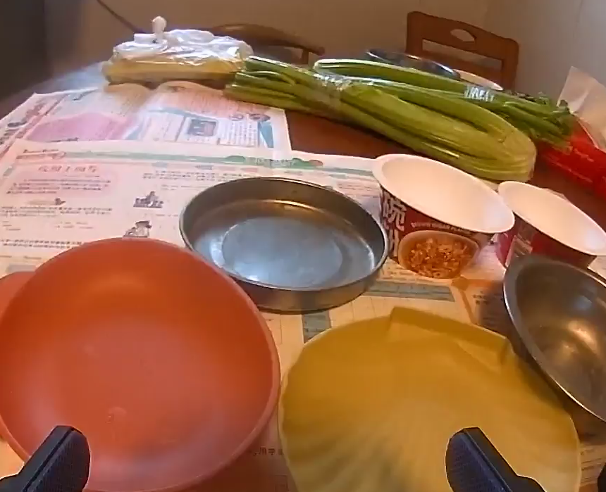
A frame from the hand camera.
**How far into the scene is the yellow scalloped plate near (421, 429), counting from the camera?**
7.6in.

**I need the actual distance from the yellow scalloped plate near (421, 429) to the orange bowl near (132, 358), not the on-screen one.**
5.8in.

**Tell me how far into the scene the orange bowl near (132, 358) sits, measured from the camera.**
7.8in.

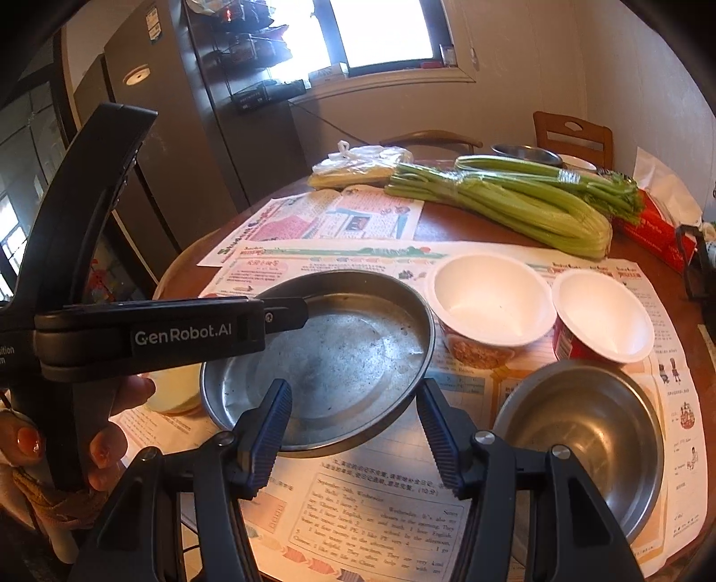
**How far into the scene is pixel (334, 498), counting from the camera?**
6.1in.

**I need the actual distance from pixel (368, 506) to pixel (424, 474), not the on-screen one.**
1.7in.

**Tell me how far into the scene pixel (131, 331) sits, measured from the camera.**
2.4in.

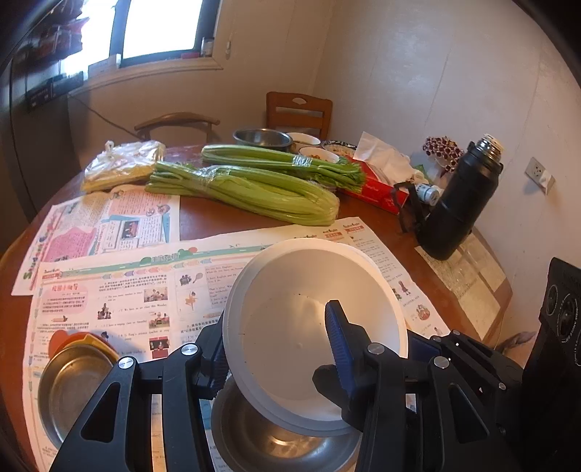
**How far into the scene is the red tissue box near (377, 189), counting from the camera?**
18.9in.

**I need the actual distance from the large white bowl near (290, 326) to the plastic bag near (120, 163), not the on-screen one.**
20.3in.

**Tell me how far into the scene the plastic bag near (120, 163) sits, measured from the camera.**
15.1in.

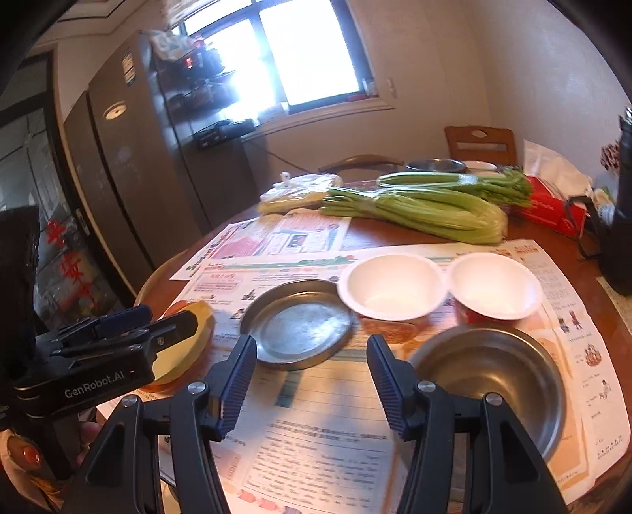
**How far into the scene is pixel (395, 382), counting from the camera?**
3.0in.

**I need the actual distance from the deeper steel bowl near (490, 372) to pixel (373, 433), not the on-screen one.**
4.5in.

**Tell me how far into the scene the deeper steel bowl near (490, 372) sits, measured from the camera.**
6.2in.

